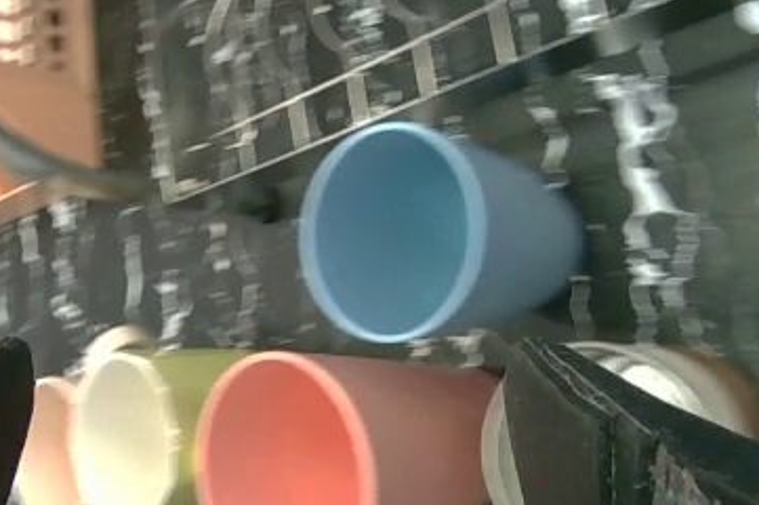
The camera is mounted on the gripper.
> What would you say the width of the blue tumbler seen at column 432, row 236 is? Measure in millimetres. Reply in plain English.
The real-world width of the blue tumbler seen at column 432, row 236 is close to 67 millimeters.
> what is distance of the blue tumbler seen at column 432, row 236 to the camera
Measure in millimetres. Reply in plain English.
The blue tumbler seen at column 432, row 236 is at a depth of 348 millimeters.
